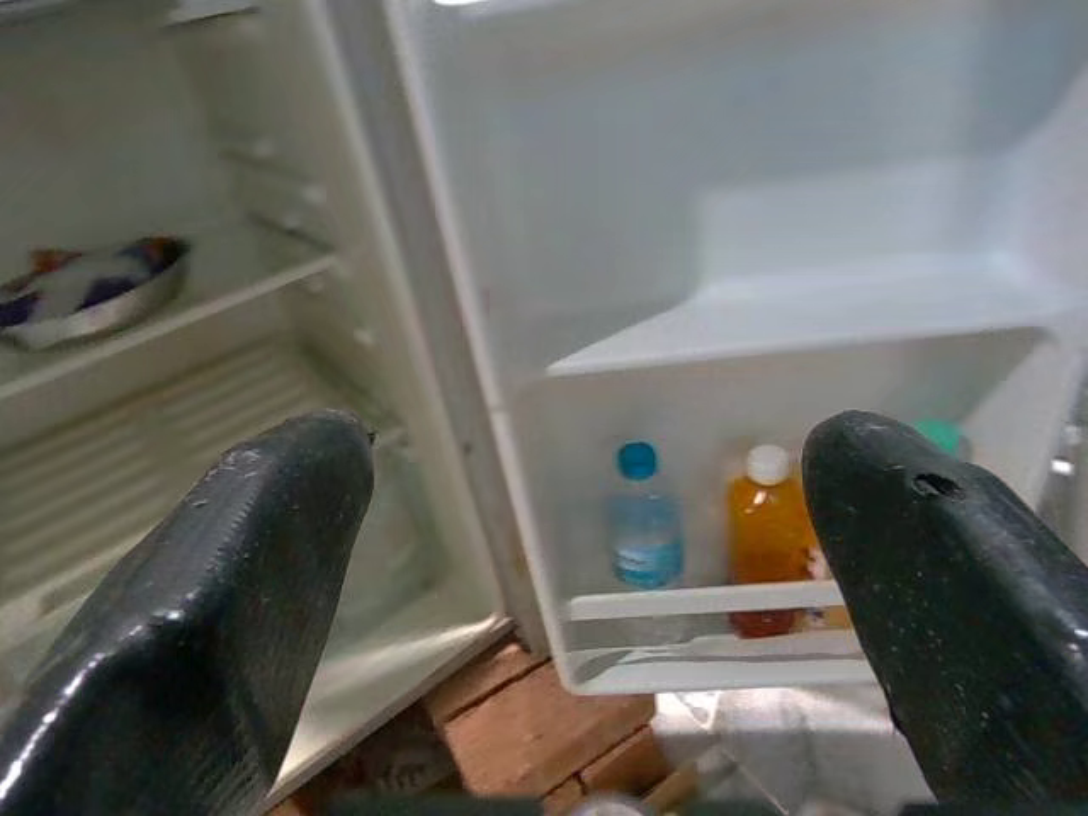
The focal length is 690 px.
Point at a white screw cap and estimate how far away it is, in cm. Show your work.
Location: (769, 459)
Edge pixels: (747, 465), (789, 465)
Size in pixels = 789 - 747 = 42 px
True size ≈ 3.0 cm
Distance from the camera = focal length * true size / size in pixels = 690 * 3.0 / 42 = 49.3 cm
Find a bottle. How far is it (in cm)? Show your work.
Location: (643, 514)
Edge pixels: (608, 518), (679, 512)
Size in pixels = sqrt((679 - 608)^2 + (518 - 512)^2) = 71 px
True size ≈ 5.6 cm
Distance from the camera = focal length * true size / size in pixels = 690 * 5.6 / 71 = 54.4 cm
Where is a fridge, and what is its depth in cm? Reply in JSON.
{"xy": [534, 233], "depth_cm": 42.8}
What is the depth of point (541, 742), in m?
0.67
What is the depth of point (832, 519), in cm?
9.5
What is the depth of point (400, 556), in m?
0.72
